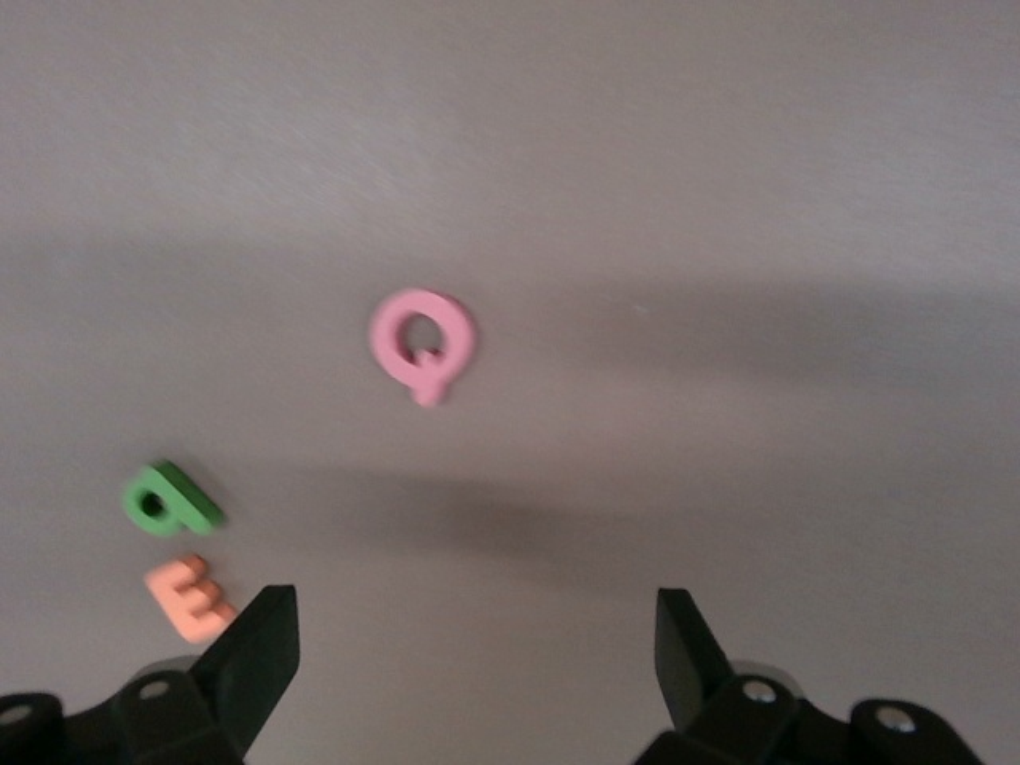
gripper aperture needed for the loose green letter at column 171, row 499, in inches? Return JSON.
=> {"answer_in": 1.2}
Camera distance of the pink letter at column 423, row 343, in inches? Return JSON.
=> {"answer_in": 8.5}
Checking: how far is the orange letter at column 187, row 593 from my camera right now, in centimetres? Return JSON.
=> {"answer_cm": 24.1}
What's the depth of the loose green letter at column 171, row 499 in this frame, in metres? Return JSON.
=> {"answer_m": 0.230}
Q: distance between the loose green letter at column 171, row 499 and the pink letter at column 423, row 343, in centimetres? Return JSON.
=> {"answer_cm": 11.4}
